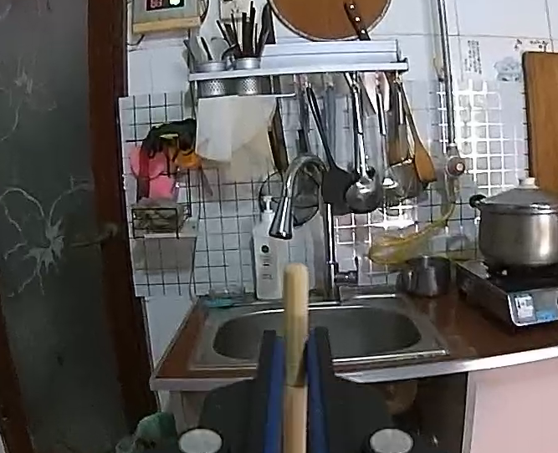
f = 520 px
How far does the camera sit from pixel 189,41 (m)?
Answer: Roughly 1.36 m.
Which is the more distant of pixel 462,63 and pixel 532,370?
Answer: Pixel 462,63 is farther.
Using depth, how far is pixel 532,370 from pixel 119,268 (m)?
Answer: ~1.16 m
Along the viewing direction, how far away is pixel 530,91 (m)?
Answer: It's 1.40 m away.
Taking depth into account, what's the distance between pixel 530,91 and pixel 6,33 (m)?
Answer: About 1.66 m.
Where along the depth axis is pixel 6,33, counting from the camera (m)?
Answer: The depth is 1.42 m.
